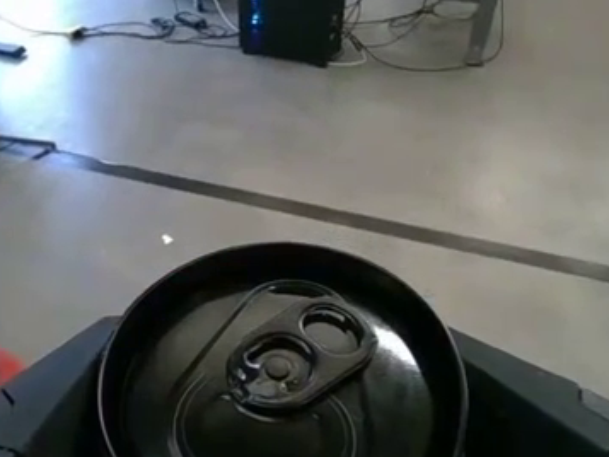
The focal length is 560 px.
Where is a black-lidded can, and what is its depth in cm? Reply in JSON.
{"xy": [282, 384], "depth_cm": 8.1}
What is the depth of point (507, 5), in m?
3.104
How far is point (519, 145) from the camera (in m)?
2.149
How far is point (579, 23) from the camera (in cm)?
294.1
